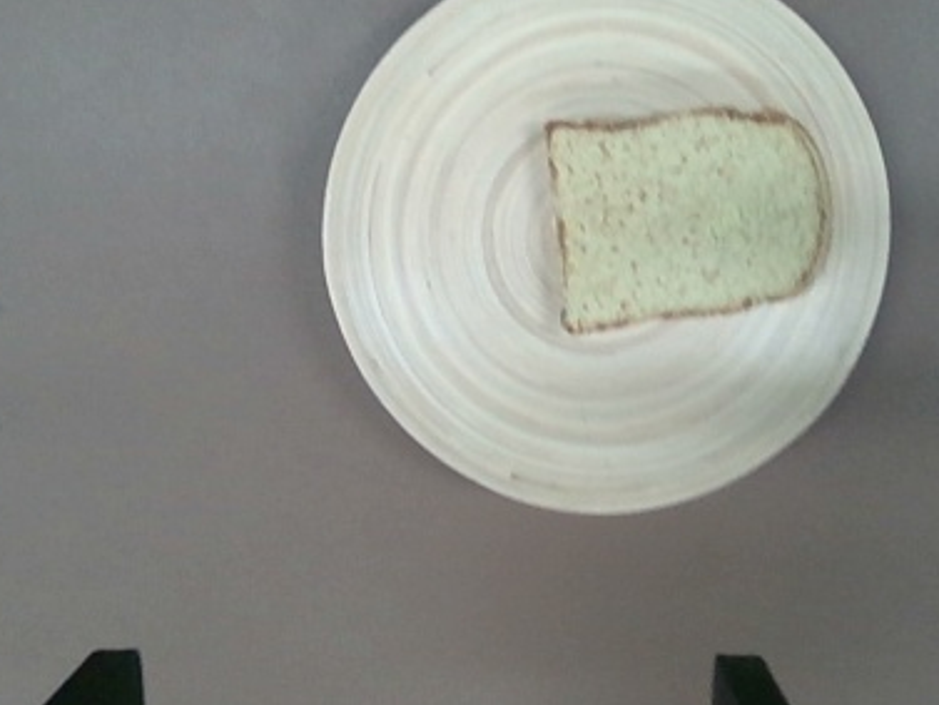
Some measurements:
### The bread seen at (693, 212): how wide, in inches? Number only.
5.6

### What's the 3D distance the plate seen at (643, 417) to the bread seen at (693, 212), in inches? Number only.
4.7

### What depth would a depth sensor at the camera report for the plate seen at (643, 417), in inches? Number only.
21.9

